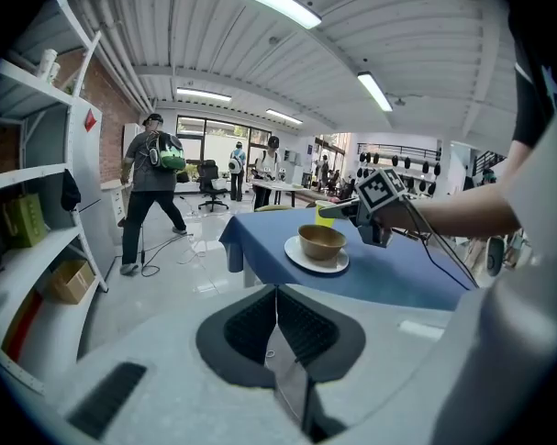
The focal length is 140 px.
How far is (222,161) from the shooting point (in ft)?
14.689

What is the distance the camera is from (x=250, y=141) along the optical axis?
15.494 ft

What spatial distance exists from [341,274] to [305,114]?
4.484m

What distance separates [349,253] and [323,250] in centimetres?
12.9

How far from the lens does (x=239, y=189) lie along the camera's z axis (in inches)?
146.27

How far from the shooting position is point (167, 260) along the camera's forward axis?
125.8 centimetres

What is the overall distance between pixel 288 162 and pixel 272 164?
3.722 meters

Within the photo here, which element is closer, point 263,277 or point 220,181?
point 263,277

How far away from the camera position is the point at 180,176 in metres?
3.763

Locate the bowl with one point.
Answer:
(321, 242)

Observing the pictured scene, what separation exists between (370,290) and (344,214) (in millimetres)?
176

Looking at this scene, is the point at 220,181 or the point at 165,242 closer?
the point at 165,242

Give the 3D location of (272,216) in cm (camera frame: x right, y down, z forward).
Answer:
(-2.3, -2.3, 56.8)

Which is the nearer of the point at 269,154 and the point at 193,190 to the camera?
the point at 269,154

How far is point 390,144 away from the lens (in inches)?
176.56

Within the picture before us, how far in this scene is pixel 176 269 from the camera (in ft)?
3.886

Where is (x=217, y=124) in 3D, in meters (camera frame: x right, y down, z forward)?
(-2.058, -3.340, 3.875)

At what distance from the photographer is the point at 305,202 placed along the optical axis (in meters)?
4.801
